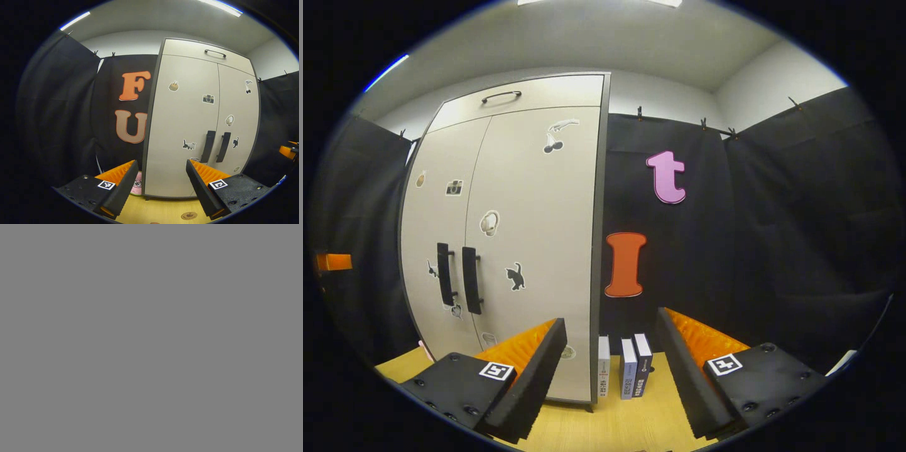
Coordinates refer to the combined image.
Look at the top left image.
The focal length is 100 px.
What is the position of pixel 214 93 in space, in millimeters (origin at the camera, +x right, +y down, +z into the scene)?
(289, -100, 373)

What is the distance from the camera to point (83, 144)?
0.718 metres

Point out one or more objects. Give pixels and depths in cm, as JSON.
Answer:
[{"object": "slim handle", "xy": [215, 52], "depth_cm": 37.5}, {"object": "cabinet", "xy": [201, 124], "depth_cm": 37.3}]

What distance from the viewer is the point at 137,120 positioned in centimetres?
87.8

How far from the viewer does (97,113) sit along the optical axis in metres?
0.881

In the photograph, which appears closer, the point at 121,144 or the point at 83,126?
the point at 83,126

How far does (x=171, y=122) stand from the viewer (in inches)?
15.63

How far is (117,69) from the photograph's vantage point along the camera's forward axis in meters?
0.972

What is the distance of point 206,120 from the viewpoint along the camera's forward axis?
37.0 cm

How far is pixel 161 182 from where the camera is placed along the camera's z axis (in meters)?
0.381

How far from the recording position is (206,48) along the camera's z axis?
1.272 feet

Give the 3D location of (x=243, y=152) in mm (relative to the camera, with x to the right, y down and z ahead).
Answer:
(485, 249, 305)

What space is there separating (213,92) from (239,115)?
0.636ft

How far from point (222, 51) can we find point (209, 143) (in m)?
0.600

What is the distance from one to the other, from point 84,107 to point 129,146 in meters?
0.609

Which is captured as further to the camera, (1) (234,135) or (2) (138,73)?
(2) (138,73)

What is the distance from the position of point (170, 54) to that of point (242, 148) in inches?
26.83

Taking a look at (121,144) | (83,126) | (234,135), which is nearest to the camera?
(234,135)
